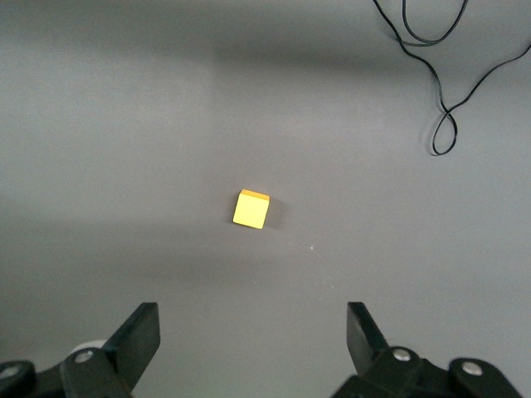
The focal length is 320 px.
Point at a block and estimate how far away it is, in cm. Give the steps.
Pixel: (253, 203)
Edges: (247, 226), (255, 193)
Size in pixels = √((255 − 247)² + (226 − 193)²) = 34 px
Real size ≈ 5.7 cm
Distance = focal length × real size ÷ size in pixels = 320 × 5.7 ÷ 34 = 53.6 cm
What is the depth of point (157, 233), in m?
0.59
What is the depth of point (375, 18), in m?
0.53
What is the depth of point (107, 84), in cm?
55.0
